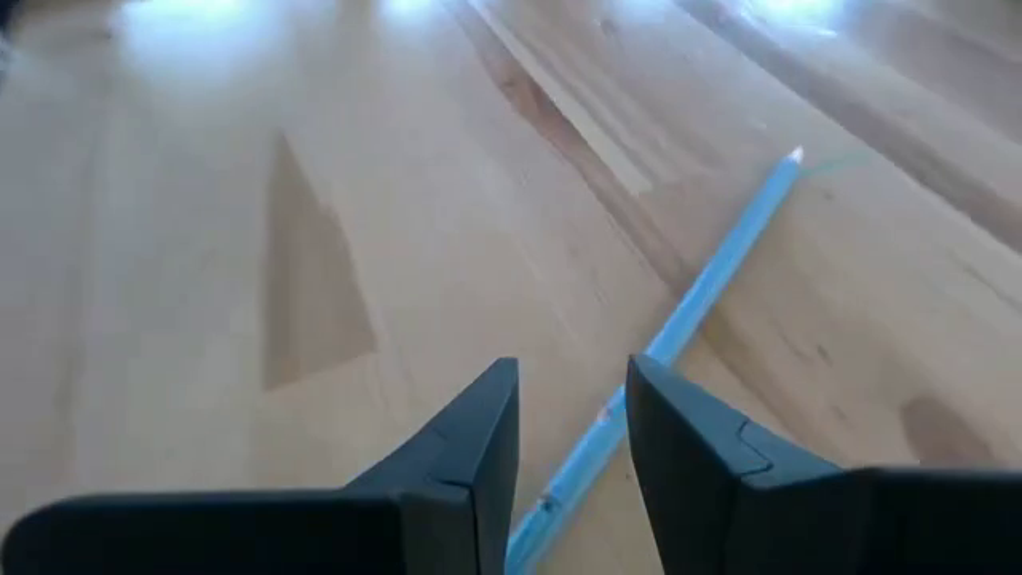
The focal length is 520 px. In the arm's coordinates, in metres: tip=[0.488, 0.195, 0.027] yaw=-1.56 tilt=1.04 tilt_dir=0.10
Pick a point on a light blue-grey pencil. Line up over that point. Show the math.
Light blue-grey pencil: at (719, 272)
Going straight down, the gripper lands at: (573, 422)
Gap right in the picture: about 0.045 m
Gap up in the picture: about 0.045 m
Picture right, in the arm's axes = (cos(yaw), sin(yaw)) = (cos(-1.56), sin(-1.56)) = (0.011, -1.000)
Picture up, in the arm's axes = (-sin(yaw), cos(yaw)) = (1.000, 0.011)
Move = gap right * picture right + gap up * picture up = 0.045 * (0.011, -1.000) + 0.045 * (1.000, 0.011) = (0.045, -0.045) m
Goal = tip + move = (0.488, 0.195) + (0.045, -0.045) = (0.533, 0.150) m
Distance to move = sqrt(0.045^2 + (-0.045)^2) = 0.064 m
Lined up before moving (within 0.02 m)? 0.064 >= 0.02, so no
